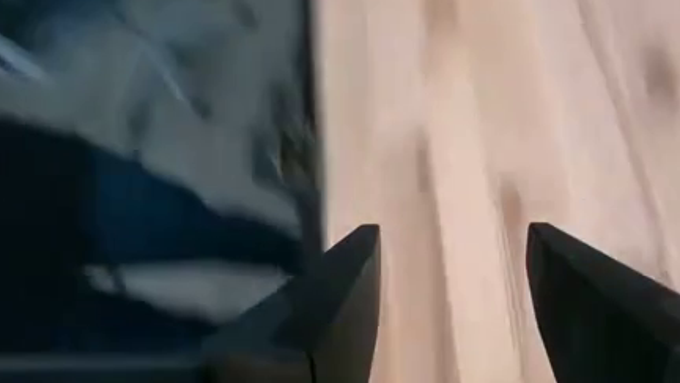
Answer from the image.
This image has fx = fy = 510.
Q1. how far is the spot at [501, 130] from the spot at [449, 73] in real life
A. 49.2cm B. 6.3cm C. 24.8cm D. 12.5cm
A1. B. 6.3cm

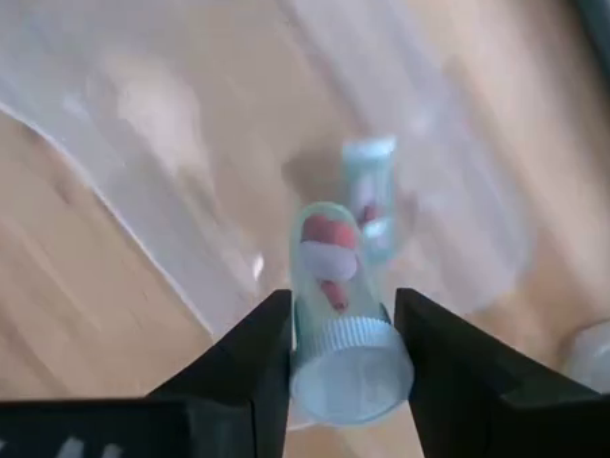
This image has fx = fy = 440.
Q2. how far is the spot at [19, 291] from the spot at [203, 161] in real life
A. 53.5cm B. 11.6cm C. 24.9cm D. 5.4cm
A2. B. 11.6cm

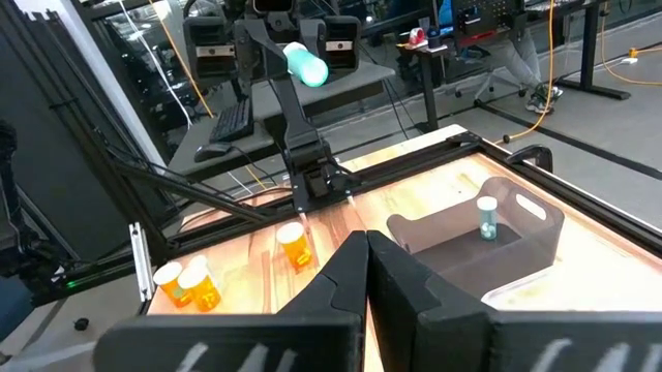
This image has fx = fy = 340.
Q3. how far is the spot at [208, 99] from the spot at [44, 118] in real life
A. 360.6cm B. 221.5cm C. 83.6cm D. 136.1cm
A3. D. 136.1cm

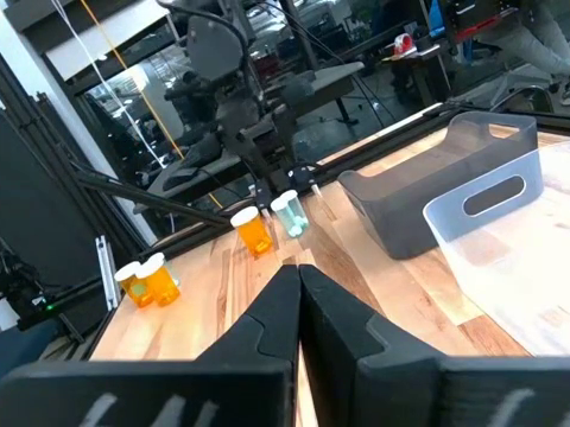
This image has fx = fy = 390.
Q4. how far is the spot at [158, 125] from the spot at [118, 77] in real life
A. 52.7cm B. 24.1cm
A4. A. 52.7cm

